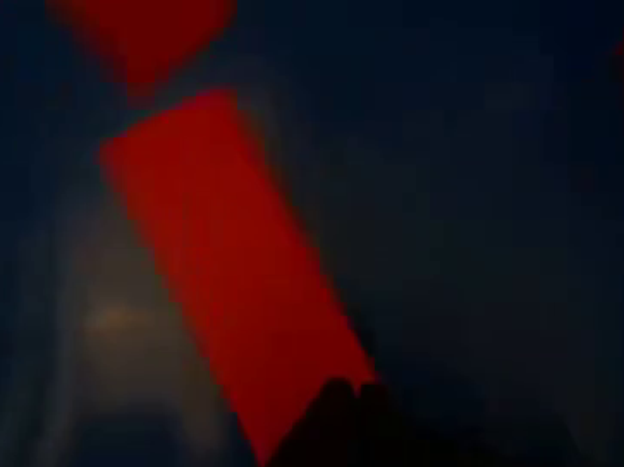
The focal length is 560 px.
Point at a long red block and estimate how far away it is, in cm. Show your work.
Location: (224, 273)
Opposite edges: (181, 303), (304, 238)
Apparent size = √((304 − 181)² + (303 − 238)²) = 139 px
Real size ≈ 2.9 cm
Depth = focal length × real size / apparent size = 560 × 2.9 / 139 = 11.7 cm
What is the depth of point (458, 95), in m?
0.124
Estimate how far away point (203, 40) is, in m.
0.126
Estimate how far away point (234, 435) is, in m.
0.121
